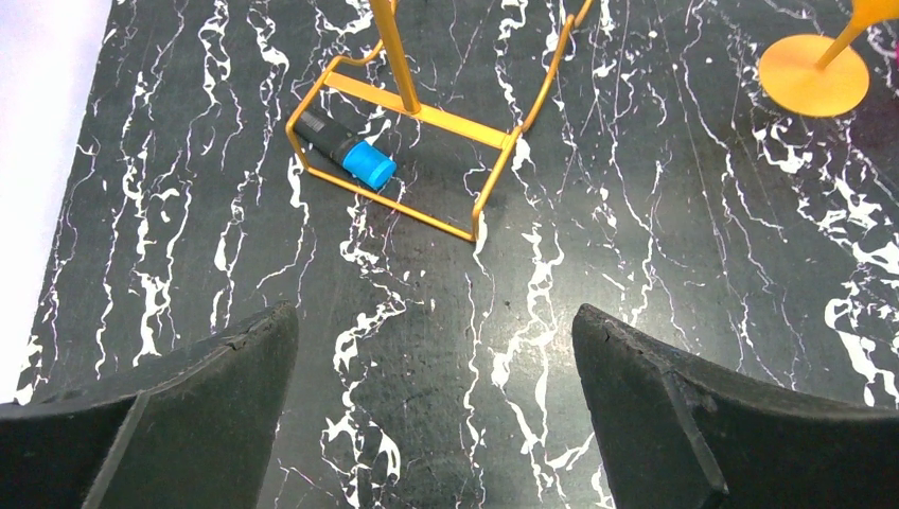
[INFO] sideways offset of the blue-capped marker from fingertips: left: 9.3cm
[INFO] camera range to the blue cap: 34.3cm
[INFO] lateral correction for the blue cap: left: 5.1cm
